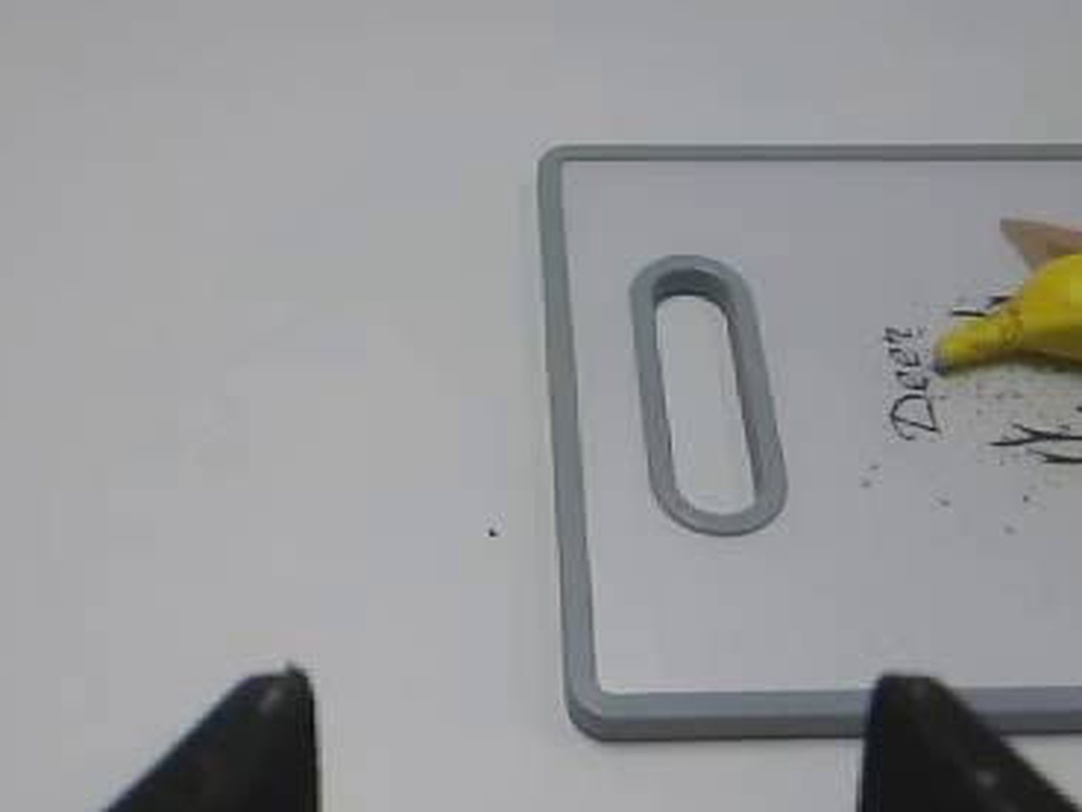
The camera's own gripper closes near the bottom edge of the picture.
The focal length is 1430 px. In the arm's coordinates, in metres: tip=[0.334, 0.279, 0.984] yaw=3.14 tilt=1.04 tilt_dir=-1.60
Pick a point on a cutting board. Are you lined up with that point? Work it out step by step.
Cutting board: at (1054, 537)
Going straight down, the gripper lands: below the picture
Gap right in the picture ≈ 0.149 m
Gap up in the picture ≈ 0.178 m
Picture right, in the arm's axes = (cos(yaw), sin(yaw)) = (cos(3.14), sin(3.14)) = (-1.000, 0.002)
Picture up, in the arm's axes = (-sin(yaw), cos(yaw)) = (-0.002, -1.000)
Move = gap right × picture right + gap up × picture up = 0.149 × (-1.000, 0.002) + 0.178 × (-0.002, -1.000) = (-0.149, -0.178) m
Goal = tip + move = (0.334, 0.279) + (-0.149, -0.178) = (0.185, 0.101) m
Distance to move = √((-0.149)² + (-0.178)²) = 0.232 m
Lined up (within 0.02 m)? 0.232 ≥ 0.02, so no
